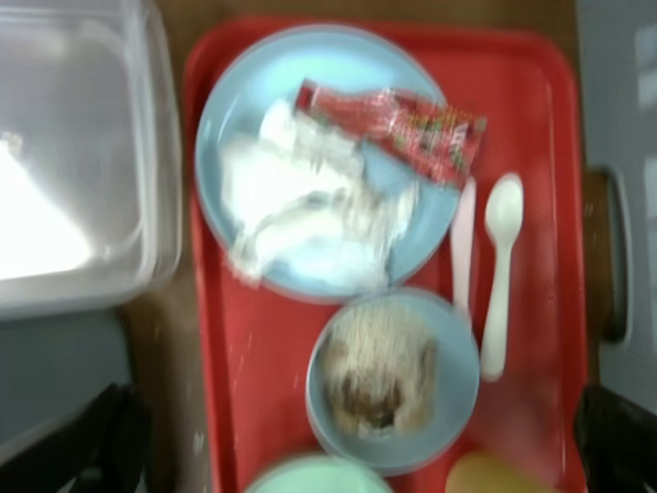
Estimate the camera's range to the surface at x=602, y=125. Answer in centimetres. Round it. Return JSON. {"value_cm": 35}
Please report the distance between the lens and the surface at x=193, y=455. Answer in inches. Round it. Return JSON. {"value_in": 12}
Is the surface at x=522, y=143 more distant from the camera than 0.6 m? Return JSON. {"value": false}
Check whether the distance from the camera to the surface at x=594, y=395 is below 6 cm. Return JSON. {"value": false}
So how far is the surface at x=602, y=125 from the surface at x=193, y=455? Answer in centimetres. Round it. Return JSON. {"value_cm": 40}
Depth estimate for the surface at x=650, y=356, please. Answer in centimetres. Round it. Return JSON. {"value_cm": 33}
